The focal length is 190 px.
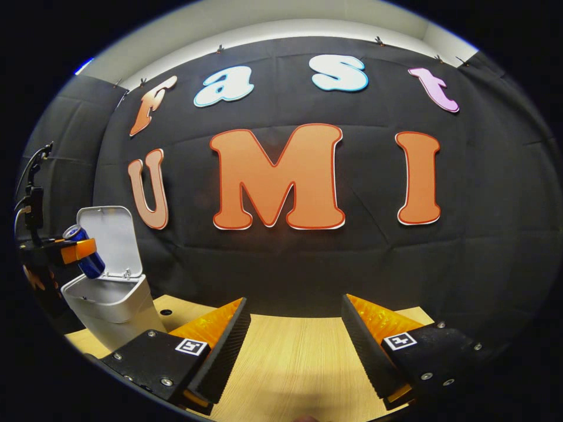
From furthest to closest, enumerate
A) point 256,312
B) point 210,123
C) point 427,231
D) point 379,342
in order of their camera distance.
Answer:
point 256,312
point 210,123
point 427,231
point 379,342

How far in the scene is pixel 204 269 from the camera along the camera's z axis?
1.821ft

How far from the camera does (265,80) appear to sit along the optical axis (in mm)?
462

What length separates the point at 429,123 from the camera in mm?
375

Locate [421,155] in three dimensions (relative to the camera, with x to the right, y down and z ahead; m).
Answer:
(0.382, -0.177, 0.391)

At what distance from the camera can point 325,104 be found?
0.432m

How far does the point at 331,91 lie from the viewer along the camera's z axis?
0.427m

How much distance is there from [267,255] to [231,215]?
15.9cm

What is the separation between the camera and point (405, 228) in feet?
1.385

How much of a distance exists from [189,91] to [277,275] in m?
0.813

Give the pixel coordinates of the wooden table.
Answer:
(293, 369)

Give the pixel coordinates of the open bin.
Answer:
[111,299]

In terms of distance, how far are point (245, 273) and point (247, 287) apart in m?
0.061

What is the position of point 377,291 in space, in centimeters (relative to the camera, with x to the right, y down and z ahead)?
(29.0, 27.5, 46.4)

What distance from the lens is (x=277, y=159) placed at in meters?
0.457

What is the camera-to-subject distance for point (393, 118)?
1.306 feet

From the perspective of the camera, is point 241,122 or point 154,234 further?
point 154,234

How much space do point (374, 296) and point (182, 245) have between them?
0.643 m

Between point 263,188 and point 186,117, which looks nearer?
point 263,188
